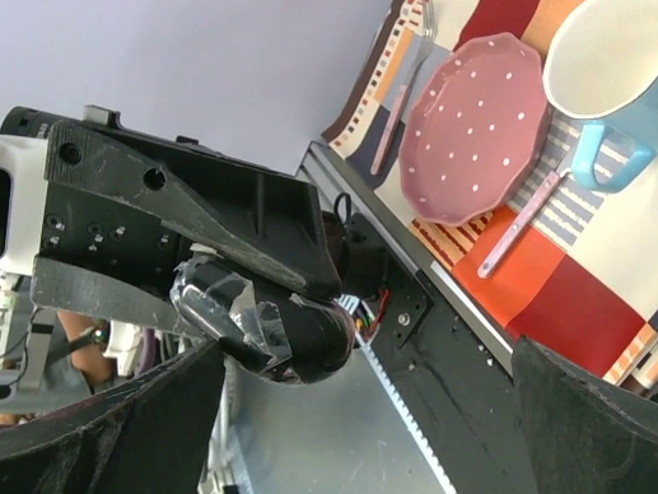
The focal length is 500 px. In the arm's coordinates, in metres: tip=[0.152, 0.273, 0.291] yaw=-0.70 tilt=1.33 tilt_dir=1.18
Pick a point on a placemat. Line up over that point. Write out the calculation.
Placemat: pixel (615, 280)
Spot straight below the gripper: (369, 349)
Offset right in the image ≈ -0.043 m (measured parallel to the ground, though from here the point appears right of the landing spot)
Offset up in the image ≈ 0.090 m
Image right, in the arm's axes = (cos(yaw), sin(yaw)) = (cos(-0.70), sin(-0.70)) = (0.765, -0.644)
Image up, in the arm's axes = (-sin(yaw), cos(yaw)) = (0.644, 0.765)
Move = offset right · image right + offset up · image up = -0.043 · (0.765, -0.644) + 0.090 · (0.644, 0.765) = (0.025, 0.097) m
Target = tip + move = (0.152, 0.273) + (0.025, 0.097) = (0.177, 0.370) m
Length of the move = √(0.025² + 0.097²) = 0.100 m
Lined up before the move (within 0.02 m)? 0.100 ≥ 0.02, so no
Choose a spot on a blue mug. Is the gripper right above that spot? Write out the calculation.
Blue mug: pixel (634, 70)
Spot straight below the gripper: (369, 349)
Offset right in the image ≈ 0.018 m
Offset up in the image ≈ 0.209 m
Image right, in the arm's axes = (cos(yaw), sin(yaw)) = (cos(-0.70), sin(-0.70)) = (0.765, -0.644)
Image up, in the arm's axes = (-sin(yaw), cos(yaw)) = (0.644, 0.765)
Move = offset right · image right + offset up · image up = 0.018 · (0.765, -0.644) + 0.209 · (0.644, 0.765) = (0.148, 0.148) m
Target = tip + move = (0.152, 0.273) + (0.148, 0.148) = (0.300, 0.421) m
Length of the move = √(0.148² + 0.148²) = 0.209 m
Lined up (within 0.02 m)? 0.209 ≥ 0.02, so no
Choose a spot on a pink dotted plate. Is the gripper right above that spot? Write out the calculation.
Pink dotted plate: pixel (479, 121)
Spot straight below the gripper: (369, 349)
Offset right in the image ≈ -0.150 m (measured parallel to the ground, though from here the point appears right of the landing spot)
Offset up in the image ≈ 0.283 m
Image right, in the arm's axes = (cos(yaw), sin(yaw)) = (cos(-0.70), sin(-0.70)) = (0.765, -0.644)
Image up, in the arm's axes = (-sin(yaw), cos(yaw)) = (0.644, 0.765)
Move = offset right · image right + offset up · image up = -0.150 · (0.765, -0.644) + 0.283 · (0.644, 0.765) = (0.068, 0.313) m
Target = tip + move = (0.152, 0.273) + (0.068, 0.313) = (0.220, 0.586) m
Length of the move = √(0.068² + 0.313²) = 0.320 m
Lined up (within 0.02 m)? 0.320 ≥ 0.02, so no
